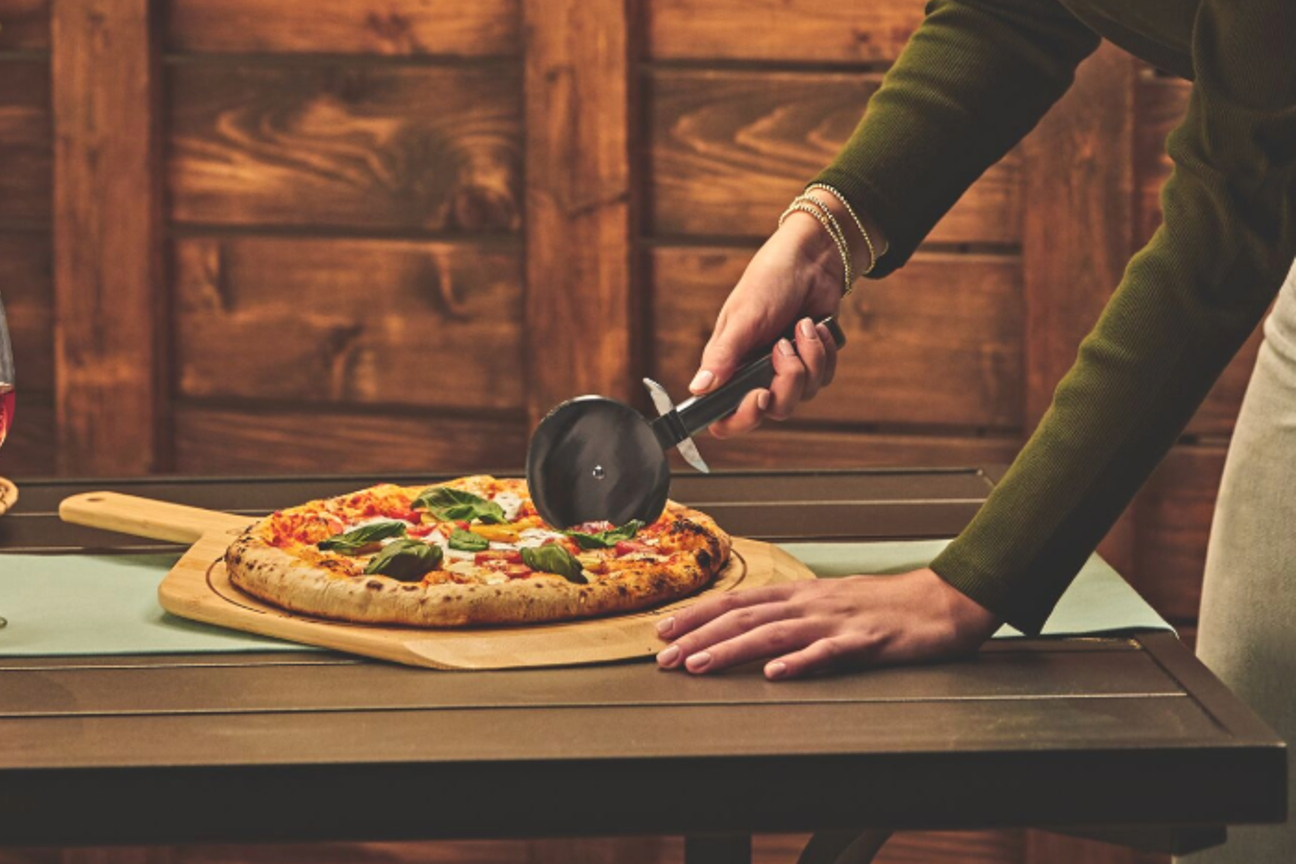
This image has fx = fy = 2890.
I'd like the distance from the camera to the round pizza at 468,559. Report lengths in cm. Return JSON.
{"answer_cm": 178.0}
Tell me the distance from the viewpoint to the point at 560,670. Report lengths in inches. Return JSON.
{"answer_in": 65.6}
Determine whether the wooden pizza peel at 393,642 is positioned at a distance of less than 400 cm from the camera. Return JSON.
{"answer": true}
